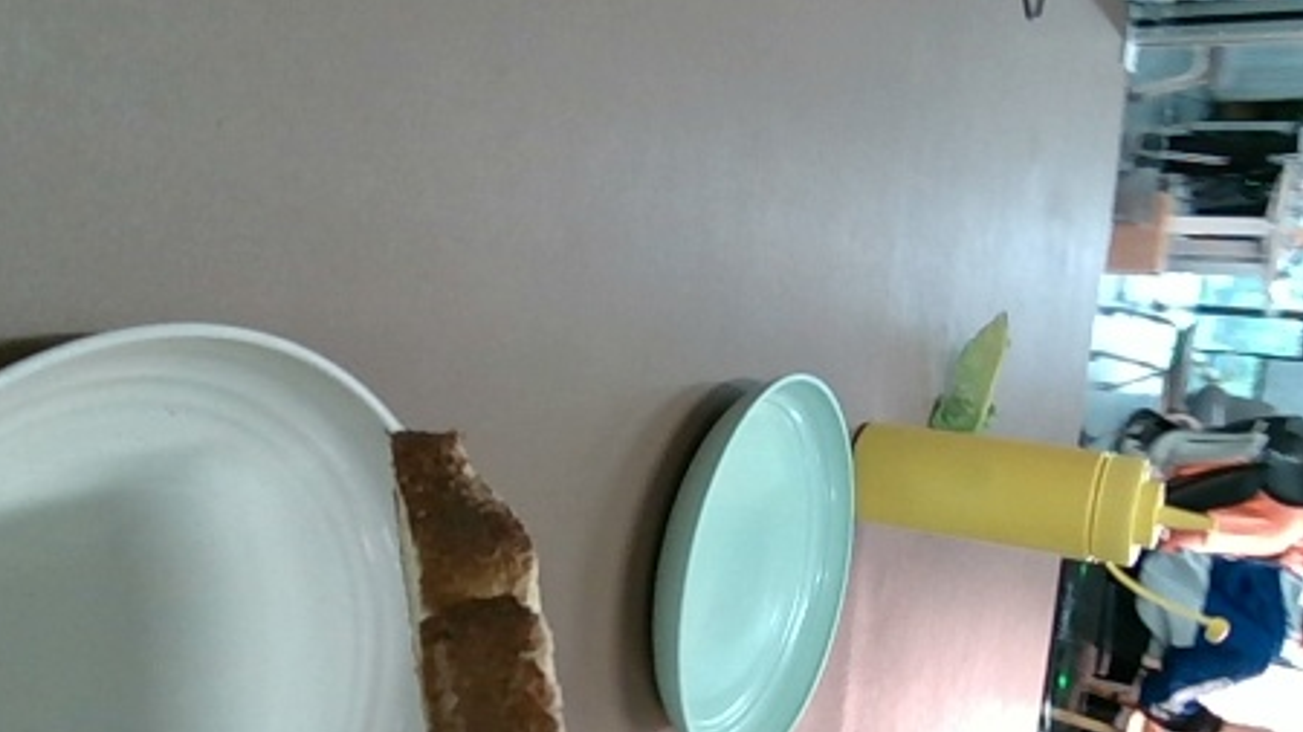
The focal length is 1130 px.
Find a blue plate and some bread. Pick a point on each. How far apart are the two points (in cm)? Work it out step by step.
Blue plate: pixel (762, 525), depth ≈ 59.4 cm
Bread: pixel (485, 643), depth ≈ 13.7 cm
Difference across the image ≈ 10.3 cm
Depth difference = 59.4 − 13.7 = 45.7 cm
Distance = √(difference across the image² + depth difference²) = √(10.3² + 45.7²) = 46.8 cm
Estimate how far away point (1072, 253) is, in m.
1.231
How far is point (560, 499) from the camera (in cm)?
43.4
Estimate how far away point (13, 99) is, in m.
0.236
